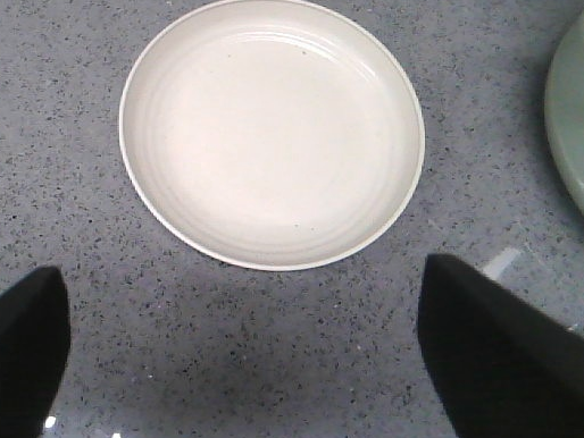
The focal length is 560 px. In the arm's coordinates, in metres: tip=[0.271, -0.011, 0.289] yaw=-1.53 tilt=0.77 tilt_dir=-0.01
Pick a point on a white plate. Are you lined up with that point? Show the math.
White plate: at (273, 129)
Going straight down, the gripper lands at: (213, 353)
Error right in the image ≈ 0.036 m
Error up in the image ≈ 0.142 m
Image right, in the arm's axes = (cos(yaw), sin(yaw)) = (cos(-1.53), sin(-1.53)) = (0.041, -0.999)
Image up, in the arm's axes = (-sin(yaw), cos(yaw)) = (0.999, 0.041)
Move = error right × image right + error up × image up = 0.036 × (0.041, -0.999) + 0.142 × (0.999, 0.041) = (0.143, -0.030) m
Target = tip + move = (0.271, -0.011) + (0.143, -0.030) = (0.414, -0.041) m
Length of the move = √(0.143² + (-0.030)²) = 0.146 m
Lined up (within 0.02 m)? 0.146 ≥ 0.02, so no
